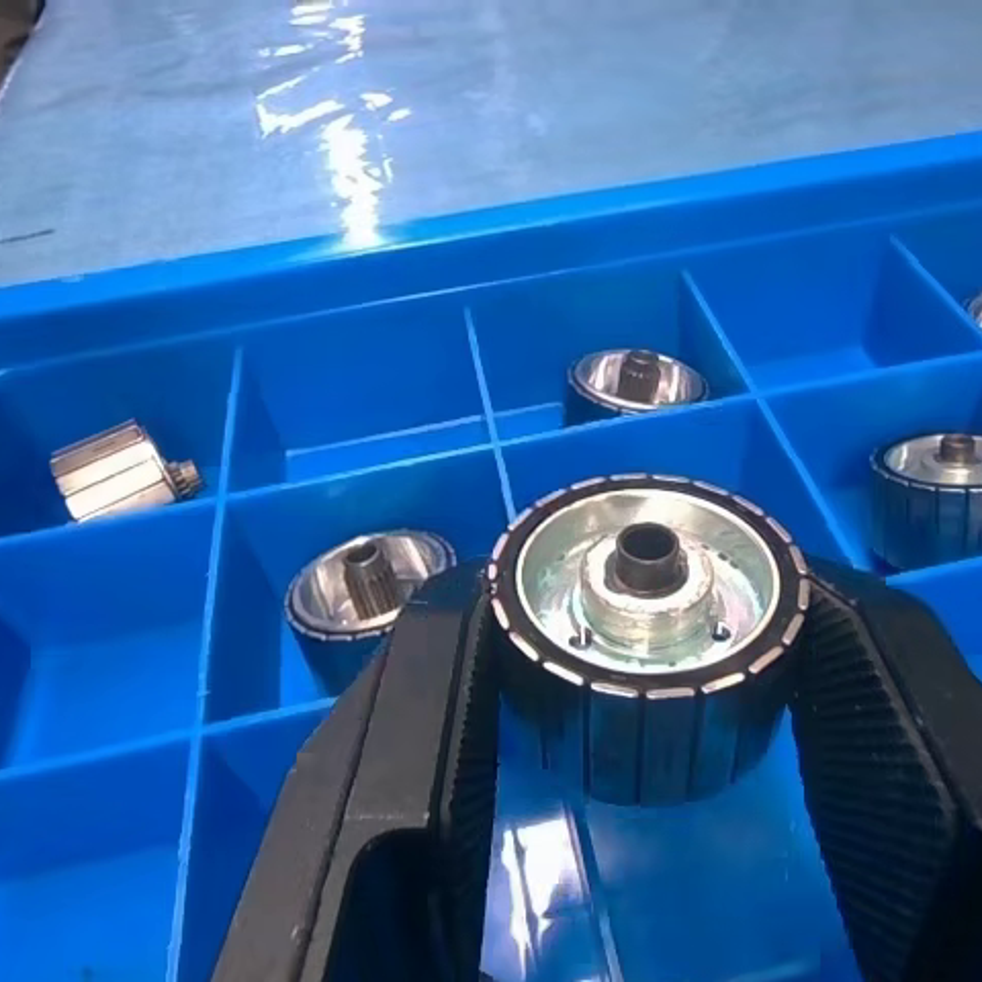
Looking at the picture, what's the actual width of the metal roller seen at 645,584? Answer in cm. Round it. Write numbers in words. three centimetres
Let me know the depth of the metal roller seen at 645,584. Answer in cm. Round it. Write numbers in words. eight centimetres
